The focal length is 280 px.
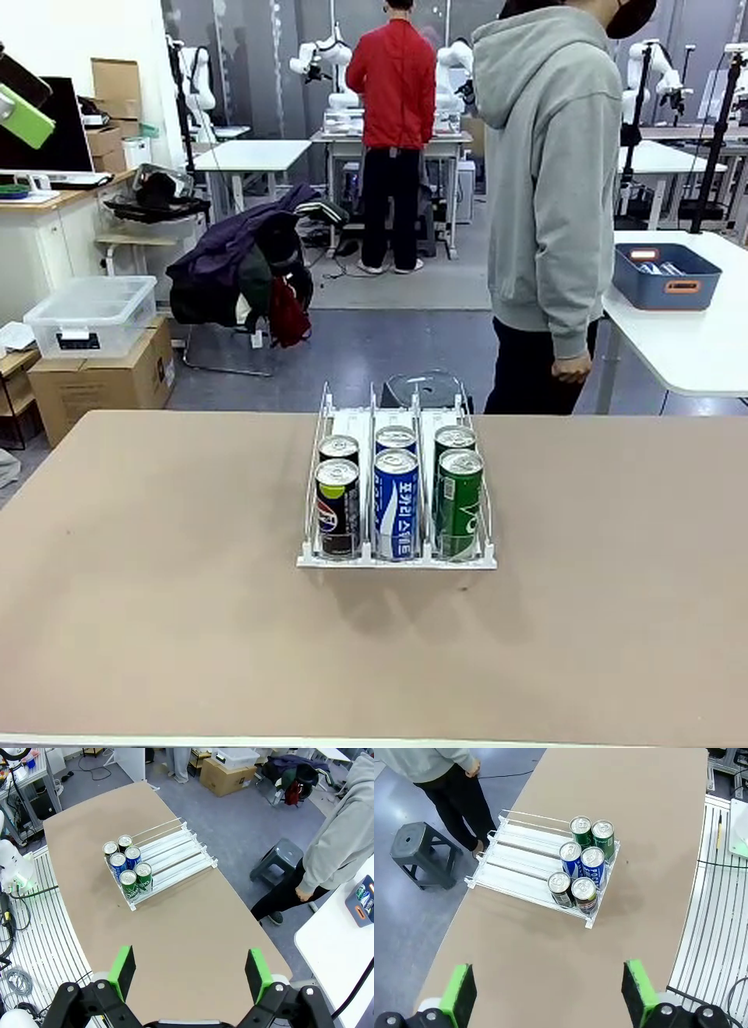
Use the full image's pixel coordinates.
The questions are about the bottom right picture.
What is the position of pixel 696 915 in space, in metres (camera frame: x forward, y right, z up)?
(0.777, 0.407, -0.085)

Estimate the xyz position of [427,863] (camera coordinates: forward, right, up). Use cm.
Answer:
(160.9, -83.0, 15.0)

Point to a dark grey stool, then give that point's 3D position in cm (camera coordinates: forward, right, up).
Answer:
(423, 851), at (156.0, -83.6, 21.8)

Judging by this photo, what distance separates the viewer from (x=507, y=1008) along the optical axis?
64.2 cm

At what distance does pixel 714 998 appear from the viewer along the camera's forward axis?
26.53 inches

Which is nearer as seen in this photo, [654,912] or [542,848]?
[654,912]

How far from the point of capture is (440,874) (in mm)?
1723

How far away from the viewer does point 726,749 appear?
1623mm

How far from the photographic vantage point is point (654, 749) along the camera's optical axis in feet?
2.935

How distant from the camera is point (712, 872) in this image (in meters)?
0.821

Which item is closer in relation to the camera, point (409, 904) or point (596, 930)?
point (596, 930)

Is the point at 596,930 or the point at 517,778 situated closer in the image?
the point at 596,930

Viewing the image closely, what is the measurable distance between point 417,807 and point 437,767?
149.2 centimetres

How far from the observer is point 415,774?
3.441ft

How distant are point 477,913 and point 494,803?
158.9cm

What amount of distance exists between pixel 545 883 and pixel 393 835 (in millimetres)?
2122

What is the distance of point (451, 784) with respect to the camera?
3.794ft

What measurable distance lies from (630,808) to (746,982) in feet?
2.076
